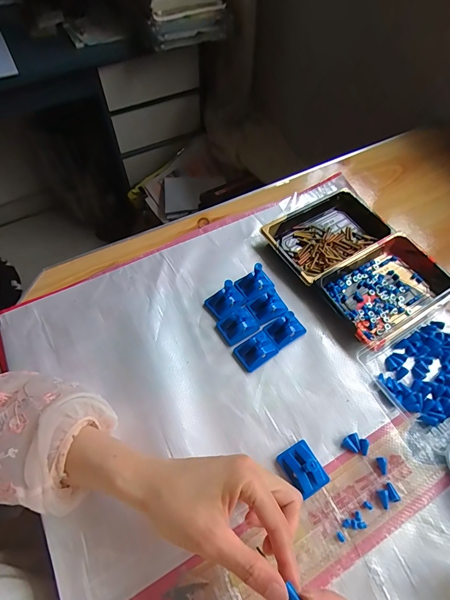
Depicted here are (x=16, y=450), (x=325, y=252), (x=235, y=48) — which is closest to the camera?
(x=16, y=450)

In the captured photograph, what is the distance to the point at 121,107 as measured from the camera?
0.998m

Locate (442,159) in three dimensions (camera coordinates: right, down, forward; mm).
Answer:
(385, -248, 592)

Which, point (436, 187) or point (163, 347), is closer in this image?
point (163, 347)

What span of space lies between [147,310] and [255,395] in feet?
0.542

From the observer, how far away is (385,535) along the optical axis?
0.995ft

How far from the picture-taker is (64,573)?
0.285 meters

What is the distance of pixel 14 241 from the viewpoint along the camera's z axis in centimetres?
153.2

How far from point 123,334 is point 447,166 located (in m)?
0.606

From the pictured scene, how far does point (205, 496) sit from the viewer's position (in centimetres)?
24.3

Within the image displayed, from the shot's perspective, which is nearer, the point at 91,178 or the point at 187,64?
the point at 187,64

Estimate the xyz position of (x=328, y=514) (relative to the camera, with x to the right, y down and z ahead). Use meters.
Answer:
(0.096, 0.200, 0.312)

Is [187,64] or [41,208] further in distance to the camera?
[41,208]

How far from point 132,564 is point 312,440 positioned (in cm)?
19.8

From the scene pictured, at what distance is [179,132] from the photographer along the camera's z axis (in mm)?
1215

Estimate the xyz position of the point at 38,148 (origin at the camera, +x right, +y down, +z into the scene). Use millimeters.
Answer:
(-658, -534, 1180)

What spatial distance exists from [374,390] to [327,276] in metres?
0.146

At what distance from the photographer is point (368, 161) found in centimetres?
58.9

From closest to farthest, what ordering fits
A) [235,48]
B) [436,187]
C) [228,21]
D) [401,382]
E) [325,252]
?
1. [401,382]
2. [325,252]
3. [436,187]
4. [228,21]
5. [235,48]

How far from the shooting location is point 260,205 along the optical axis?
1.703ft

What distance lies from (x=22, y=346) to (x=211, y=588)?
12.39 inches

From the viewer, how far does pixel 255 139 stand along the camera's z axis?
1.287 meters

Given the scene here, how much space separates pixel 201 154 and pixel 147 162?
0.199 meters
